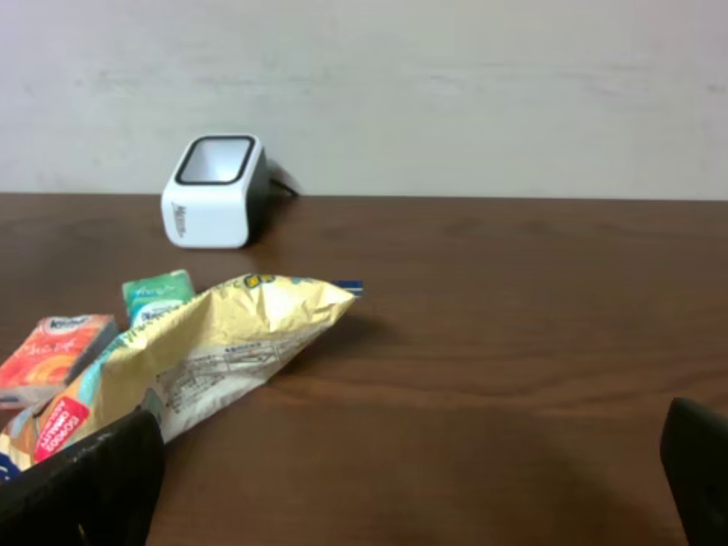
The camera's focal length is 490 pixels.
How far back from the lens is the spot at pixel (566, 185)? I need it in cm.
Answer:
around 57.5 centimetres
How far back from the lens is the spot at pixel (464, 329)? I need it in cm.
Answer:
around 38.0 centimetres
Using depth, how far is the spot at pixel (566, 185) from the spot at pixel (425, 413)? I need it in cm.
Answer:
around 38.6 centimetres
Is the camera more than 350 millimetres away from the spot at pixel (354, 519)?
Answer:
no
